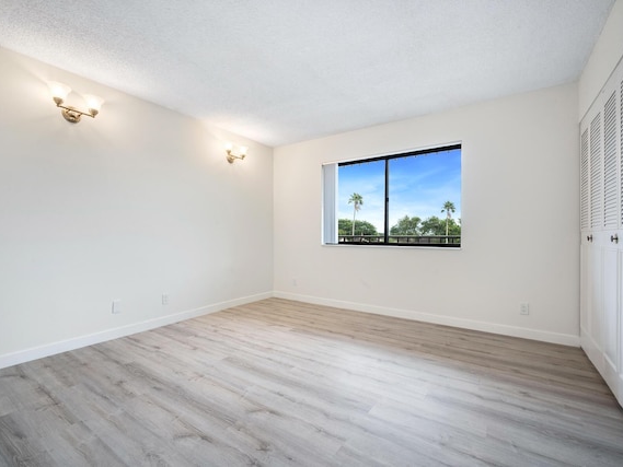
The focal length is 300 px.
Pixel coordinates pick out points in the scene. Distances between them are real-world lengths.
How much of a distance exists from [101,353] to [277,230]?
3002mm

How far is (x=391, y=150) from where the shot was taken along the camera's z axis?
13.0 ft

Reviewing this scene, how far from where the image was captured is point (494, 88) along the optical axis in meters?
3.06

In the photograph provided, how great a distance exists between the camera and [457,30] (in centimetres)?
218

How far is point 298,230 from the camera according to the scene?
15.8 ft

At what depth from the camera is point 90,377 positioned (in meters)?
2.16

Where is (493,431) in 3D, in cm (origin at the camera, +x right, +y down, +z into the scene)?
(99, 108, 166)

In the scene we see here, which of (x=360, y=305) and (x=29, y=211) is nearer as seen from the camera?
(x=29, y=211)

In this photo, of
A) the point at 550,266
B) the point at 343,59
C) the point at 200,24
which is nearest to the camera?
the point at 200,24

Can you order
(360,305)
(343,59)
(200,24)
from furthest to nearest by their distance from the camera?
(360,305) > (343,59) > (200,24)

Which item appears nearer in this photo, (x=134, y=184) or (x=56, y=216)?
(x=56, y=216)

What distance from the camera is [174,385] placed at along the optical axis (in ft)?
6.85

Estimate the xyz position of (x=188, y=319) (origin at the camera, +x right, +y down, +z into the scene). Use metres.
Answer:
(-1.53, 1.08, 3.65)

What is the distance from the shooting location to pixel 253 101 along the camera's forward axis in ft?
10.8

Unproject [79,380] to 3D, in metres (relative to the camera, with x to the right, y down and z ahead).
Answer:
(-1.71, 1.08, 2.12)

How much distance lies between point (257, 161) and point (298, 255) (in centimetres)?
166

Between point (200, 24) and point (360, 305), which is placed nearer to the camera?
point (200, 24)

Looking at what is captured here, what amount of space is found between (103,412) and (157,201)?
2244mm

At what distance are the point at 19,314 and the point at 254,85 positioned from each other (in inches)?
114

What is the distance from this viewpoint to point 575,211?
9.64ft

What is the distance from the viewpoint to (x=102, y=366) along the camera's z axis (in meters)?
2.34

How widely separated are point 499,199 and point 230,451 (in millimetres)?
3362

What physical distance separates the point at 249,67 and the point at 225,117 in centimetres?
128
